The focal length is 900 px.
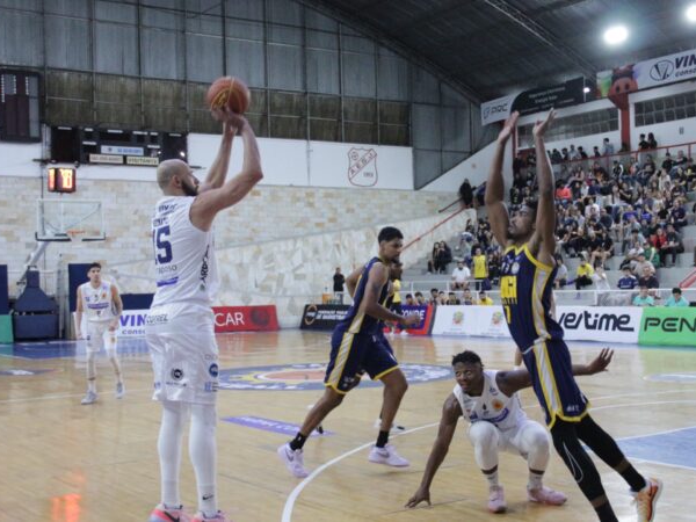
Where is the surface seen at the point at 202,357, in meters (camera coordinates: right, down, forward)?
(-0.90, 0.60, 5.66)

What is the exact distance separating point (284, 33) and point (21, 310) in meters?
15.9

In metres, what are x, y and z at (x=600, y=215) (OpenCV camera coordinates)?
(8.47, -1.54, 30.09)

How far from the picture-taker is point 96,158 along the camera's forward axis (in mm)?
32725

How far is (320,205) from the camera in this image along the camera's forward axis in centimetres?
3768

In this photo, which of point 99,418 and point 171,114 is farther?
point 171,114

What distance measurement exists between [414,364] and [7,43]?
2157 cm

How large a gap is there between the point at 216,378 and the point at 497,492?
2.22 metres

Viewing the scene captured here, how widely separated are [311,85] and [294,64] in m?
1.12

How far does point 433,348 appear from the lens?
2229cm

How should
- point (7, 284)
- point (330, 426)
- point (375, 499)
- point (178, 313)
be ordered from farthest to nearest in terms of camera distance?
point (7, 284)
point (330, 426)
point (375, 499)
point (178, 313)

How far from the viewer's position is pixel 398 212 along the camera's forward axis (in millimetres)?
39511

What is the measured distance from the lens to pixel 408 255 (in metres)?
37.9

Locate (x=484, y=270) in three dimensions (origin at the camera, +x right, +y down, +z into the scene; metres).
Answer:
(4.57, 0.33, 30.15)

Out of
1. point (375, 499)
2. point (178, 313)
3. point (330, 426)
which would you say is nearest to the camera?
point (178, 313)

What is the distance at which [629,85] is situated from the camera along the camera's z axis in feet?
110

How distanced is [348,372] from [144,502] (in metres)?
2.16

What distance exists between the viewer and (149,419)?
37.4ft

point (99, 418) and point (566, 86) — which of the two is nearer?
point (99, 418)

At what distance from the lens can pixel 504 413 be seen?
6.63m

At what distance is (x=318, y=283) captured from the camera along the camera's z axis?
117ft

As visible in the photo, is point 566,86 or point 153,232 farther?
point 566,86

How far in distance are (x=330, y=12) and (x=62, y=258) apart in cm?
1541
